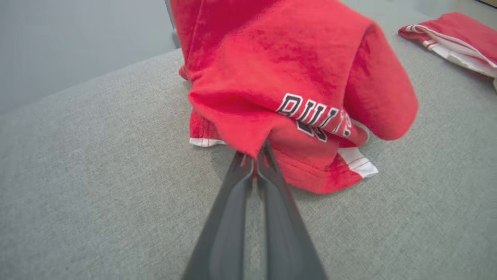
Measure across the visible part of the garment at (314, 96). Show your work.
Physical size ≈ 13.9 cm
Edges: (188, 96), (416, 96)
Size in pixels = 416 - 188 = 228 px
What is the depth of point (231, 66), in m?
0.106
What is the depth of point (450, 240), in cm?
14.4
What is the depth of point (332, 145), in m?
0.131
